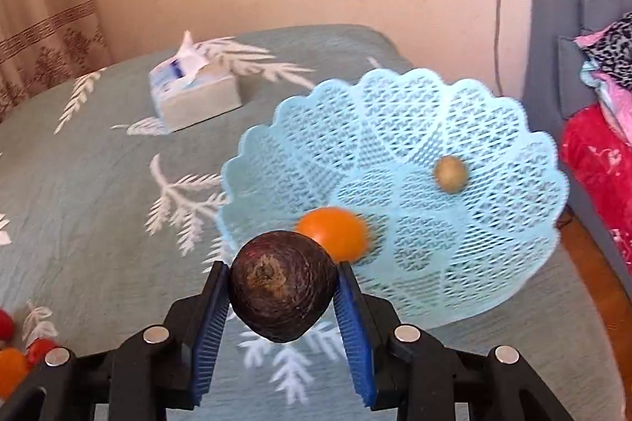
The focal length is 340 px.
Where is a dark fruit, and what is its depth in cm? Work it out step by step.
Position in the image: (283, 276)
Edge pixels: (251, 328), (310, 238)
Size in the image = sqrt((310 - 251)^2 + (328 - 238)^2) = 108 px
Real size ≈ 3.6 cm
Depth = focal length * real size / size in the image = 340 * 3.6 / 108 = 11.3 cm
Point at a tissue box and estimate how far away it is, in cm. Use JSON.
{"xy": [189, 93], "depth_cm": 35.5}
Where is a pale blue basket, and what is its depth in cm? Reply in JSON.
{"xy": [363, 147], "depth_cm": 27.5}
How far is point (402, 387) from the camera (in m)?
0.062
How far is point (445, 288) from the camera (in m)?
0.168
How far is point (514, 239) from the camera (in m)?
0.159
